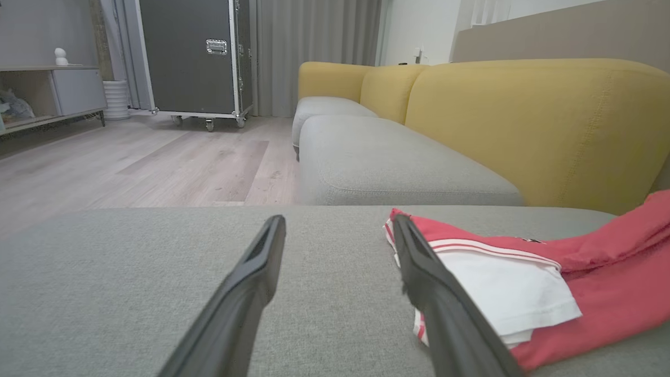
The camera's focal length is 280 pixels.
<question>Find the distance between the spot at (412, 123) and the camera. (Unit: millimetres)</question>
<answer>around 1557mm</answer>
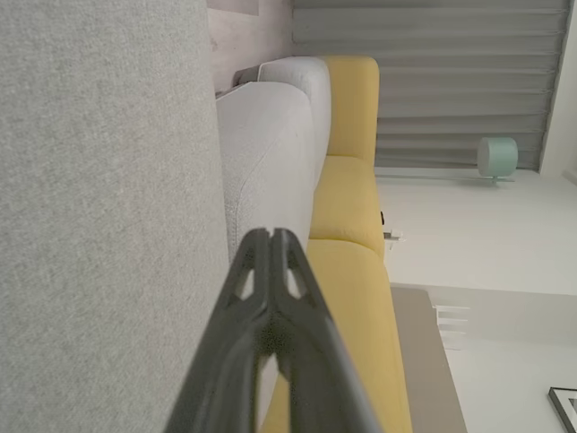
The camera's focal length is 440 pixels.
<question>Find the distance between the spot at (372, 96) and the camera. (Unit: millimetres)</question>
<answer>around 2776mm</answer>
